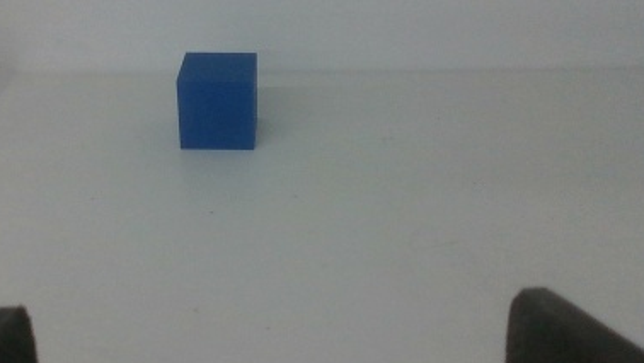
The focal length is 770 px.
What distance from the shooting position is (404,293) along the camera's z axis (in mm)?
402

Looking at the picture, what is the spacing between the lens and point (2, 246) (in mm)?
427

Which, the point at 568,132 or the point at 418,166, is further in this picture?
the point at 568,132

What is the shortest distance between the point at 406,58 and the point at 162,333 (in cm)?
36.6

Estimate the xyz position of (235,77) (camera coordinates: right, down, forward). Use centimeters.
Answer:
(-5.7, -6.9, 50.3)

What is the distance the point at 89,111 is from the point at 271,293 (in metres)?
0.264

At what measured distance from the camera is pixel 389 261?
425mm

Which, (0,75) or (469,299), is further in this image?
(0,75)

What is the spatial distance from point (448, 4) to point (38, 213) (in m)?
0.363

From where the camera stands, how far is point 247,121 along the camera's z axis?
1.694ft

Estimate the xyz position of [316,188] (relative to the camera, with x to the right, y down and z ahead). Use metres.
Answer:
(-0.004, 0.004, 0.490)

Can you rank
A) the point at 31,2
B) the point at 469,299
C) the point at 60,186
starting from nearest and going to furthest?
1. the point at 469,299
2. the point at 60,186
3. the point at 31,2

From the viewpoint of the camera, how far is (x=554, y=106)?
23.70 inches

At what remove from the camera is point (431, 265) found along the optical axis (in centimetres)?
42.4

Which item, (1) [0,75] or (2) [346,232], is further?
(1) [0,75]

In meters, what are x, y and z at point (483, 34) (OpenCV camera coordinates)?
(0.132, -0.121, 0.647)

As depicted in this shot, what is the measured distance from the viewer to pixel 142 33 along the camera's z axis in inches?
24.68

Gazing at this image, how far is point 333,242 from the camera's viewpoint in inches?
17.31

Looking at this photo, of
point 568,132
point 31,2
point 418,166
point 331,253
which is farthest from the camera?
point 31,2

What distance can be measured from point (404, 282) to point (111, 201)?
0.189m

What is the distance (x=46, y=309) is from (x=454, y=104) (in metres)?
0.349

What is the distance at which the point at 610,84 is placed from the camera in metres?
0.638

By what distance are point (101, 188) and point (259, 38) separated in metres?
0.215
